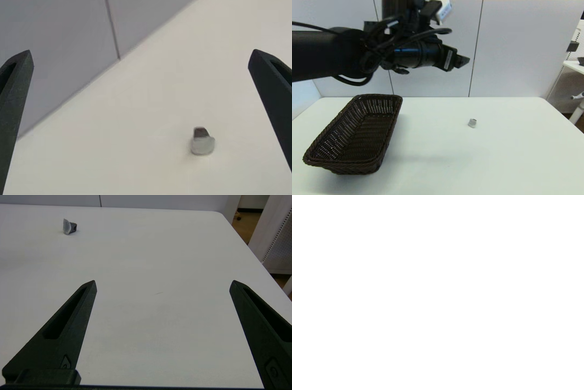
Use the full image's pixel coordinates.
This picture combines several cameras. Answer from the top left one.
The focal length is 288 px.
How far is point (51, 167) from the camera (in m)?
0.425
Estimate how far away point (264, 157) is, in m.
0.387
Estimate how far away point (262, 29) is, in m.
0.527
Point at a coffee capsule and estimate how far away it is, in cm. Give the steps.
Position in the image: (202, 141)
Edges: (201, 155), (203, 127)
Apparent span = sqrt((203 - 201)^2 + (155 - 127)^2) = 28 px
Real span: about 3.8 cm
Distance = focal length * real span / apparent span = 288 * 3.8 / 28 = 39.1 cm
